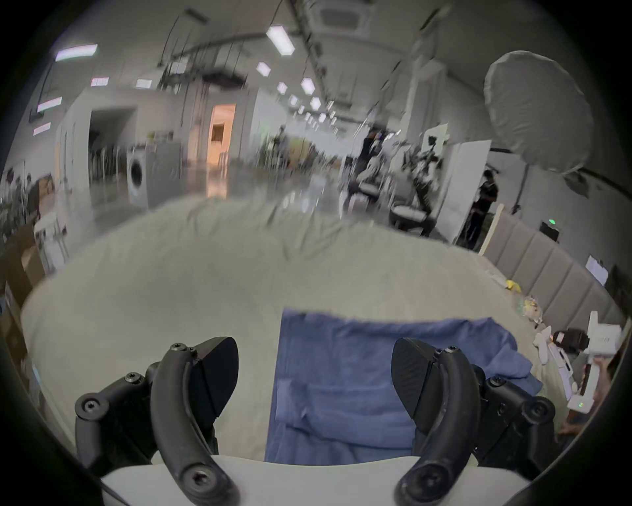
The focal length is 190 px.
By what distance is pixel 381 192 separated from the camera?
4146mm

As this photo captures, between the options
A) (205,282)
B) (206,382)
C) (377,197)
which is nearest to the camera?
(206,382)

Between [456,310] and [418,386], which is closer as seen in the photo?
[418,386]

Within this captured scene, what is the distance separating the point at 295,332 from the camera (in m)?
0.313

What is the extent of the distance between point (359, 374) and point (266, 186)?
3953 mm

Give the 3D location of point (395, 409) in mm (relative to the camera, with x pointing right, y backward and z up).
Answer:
(122, -205, -239)

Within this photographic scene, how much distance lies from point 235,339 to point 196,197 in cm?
92.9

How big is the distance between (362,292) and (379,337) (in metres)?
0.149

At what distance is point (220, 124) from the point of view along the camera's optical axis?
532.3cm

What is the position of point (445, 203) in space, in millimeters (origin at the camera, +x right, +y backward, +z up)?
(2389, -2845, 934)

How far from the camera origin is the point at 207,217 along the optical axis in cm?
67.0

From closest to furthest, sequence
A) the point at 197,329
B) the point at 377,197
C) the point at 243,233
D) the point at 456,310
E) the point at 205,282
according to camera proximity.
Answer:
the point at 197,329 < the point at 205,282 < the point at 456,310 < the point at 243,233 < the point at 377,197

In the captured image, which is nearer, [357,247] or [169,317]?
[169,317]

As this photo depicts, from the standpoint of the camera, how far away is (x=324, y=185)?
4.783m

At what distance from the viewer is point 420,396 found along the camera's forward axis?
0.199ft

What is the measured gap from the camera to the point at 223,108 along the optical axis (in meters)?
5.047

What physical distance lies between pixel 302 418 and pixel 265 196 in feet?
10.652

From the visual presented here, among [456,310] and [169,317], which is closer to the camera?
[169,317]

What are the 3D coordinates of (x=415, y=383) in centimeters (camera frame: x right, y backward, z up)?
(4.8, -6.9, -6.3)

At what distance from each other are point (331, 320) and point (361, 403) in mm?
162

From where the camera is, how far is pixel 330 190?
445.8 cm

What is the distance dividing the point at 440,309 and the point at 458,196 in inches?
118.08

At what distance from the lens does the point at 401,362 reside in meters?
0.088
